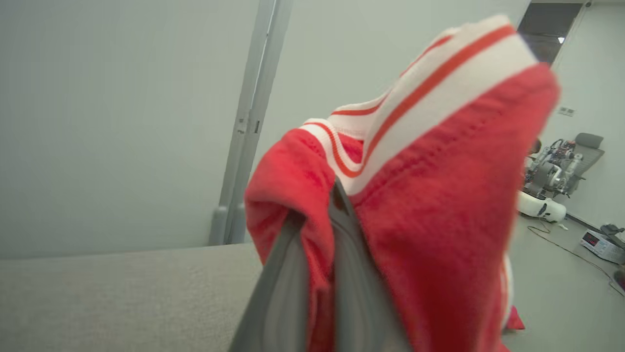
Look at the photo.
<question>point (138, 144) vs point (101, 93), which is further away
Format: JSON</question>
<answer>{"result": "point (138, 144)"}</answer>
<question>What is the distance between the camera and point (201, 237) in inches? Format: JSON</question>
<answer>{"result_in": 25.2}</answer>
<question>Which is the far one, point (117, 183) or point (121, 288)? Format: JSON</question>
<answer>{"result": "point (117, 183)"}</answer>
<question>Which of point (351, 50) or point (204, 319) is the shorter distance from the camera? Format: JSON</question>
<answer>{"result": "point (204, 319)"}</answer>
<question>How far would I have to move to get from point (117, 183) to point (101, 93) in a straight line in inches? Format: JSON</question>
<answer>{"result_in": 7.2}</answer>
<question>How much is the distance from point (201, 237) to point (138, 144) in inches? Format: JSON</question>
<answer>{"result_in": 11.4}</answer>
<question>I need the actual distance from point (204, 319) to point (121, 288), not the on-screen one. [inches] Format: JSON</question>
<answer>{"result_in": 4.3}</answer>
